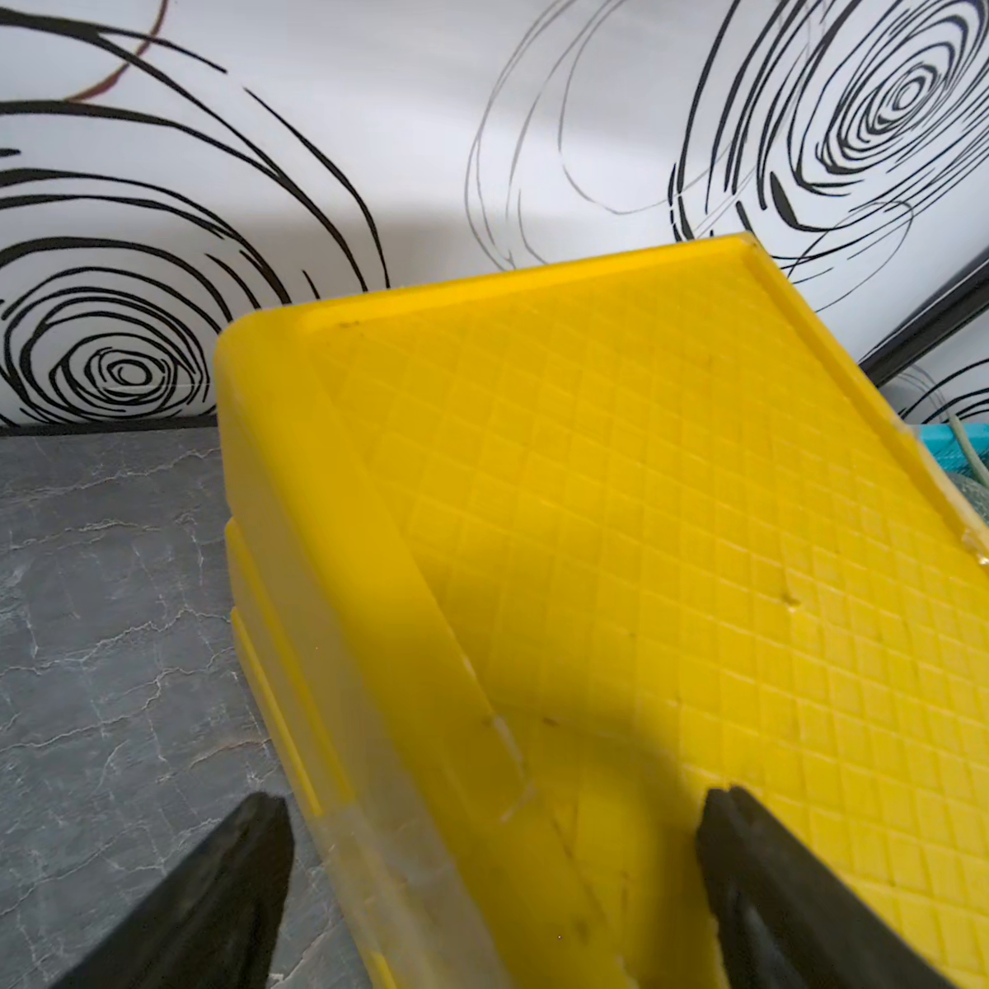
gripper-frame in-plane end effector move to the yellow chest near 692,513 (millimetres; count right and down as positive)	[47, -27]
